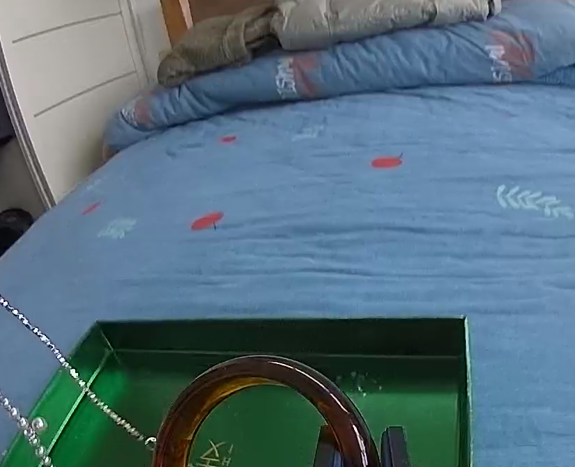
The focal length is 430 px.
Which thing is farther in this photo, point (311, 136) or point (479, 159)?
point (311, 136)

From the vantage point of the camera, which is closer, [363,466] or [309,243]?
[363,466]

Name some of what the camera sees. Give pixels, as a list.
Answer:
- silver bead chain (33, 436)
- amber bangle (227, 378)

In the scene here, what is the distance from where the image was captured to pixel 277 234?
46.8cm

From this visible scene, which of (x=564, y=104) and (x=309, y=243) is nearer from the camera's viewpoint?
(x=309, y=243)

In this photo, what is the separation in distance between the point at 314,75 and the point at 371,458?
1.09m

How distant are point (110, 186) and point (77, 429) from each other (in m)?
0.71

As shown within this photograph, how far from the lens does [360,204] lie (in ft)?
1.60

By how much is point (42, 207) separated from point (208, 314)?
1372 mm

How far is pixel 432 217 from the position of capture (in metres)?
0.43

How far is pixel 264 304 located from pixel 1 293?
0.52 meters

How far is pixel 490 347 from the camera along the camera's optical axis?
0.25 m

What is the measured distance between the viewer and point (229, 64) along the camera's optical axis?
1176 millimetres

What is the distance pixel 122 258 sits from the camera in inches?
20.92

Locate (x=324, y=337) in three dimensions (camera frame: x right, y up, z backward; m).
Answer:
(0.024, -0.068, -0.275)

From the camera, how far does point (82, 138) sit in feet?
4.98

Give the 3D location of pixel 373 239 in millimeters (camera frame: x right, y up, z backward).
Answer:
(84, -5, -415)

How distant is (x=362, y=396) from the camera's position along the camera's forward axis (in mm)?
245
